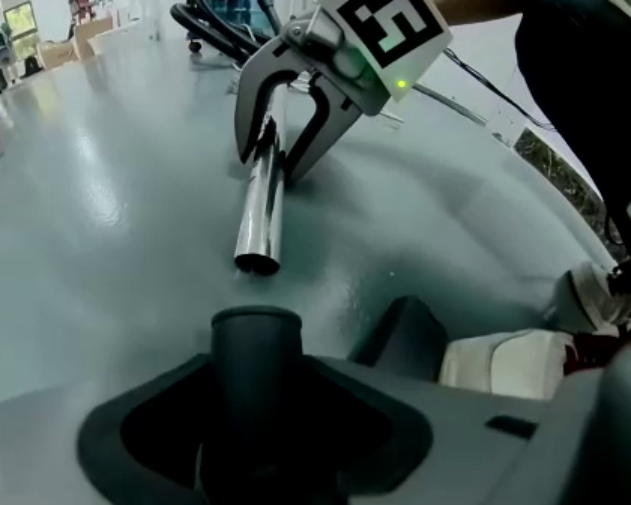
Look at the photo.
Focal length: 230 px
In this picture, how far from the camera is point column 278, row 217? The camera is 167 mm from point column 278, row 217.
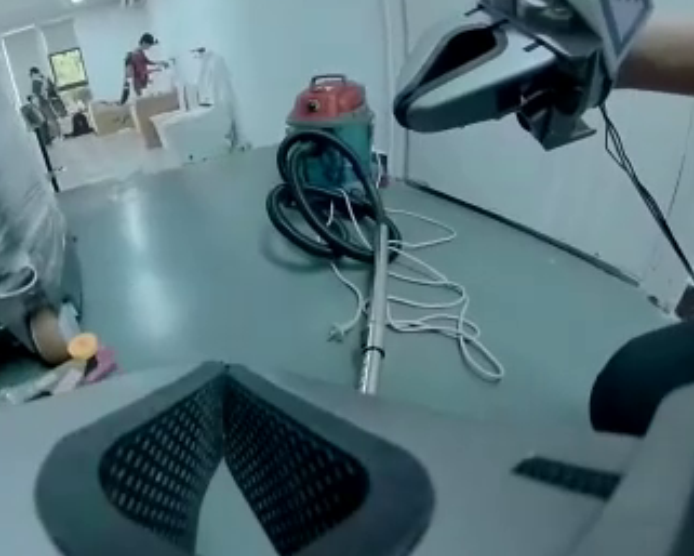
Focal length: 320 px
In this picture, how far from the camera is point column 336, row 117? The camera is 1005 mm from point column 336, row 117.
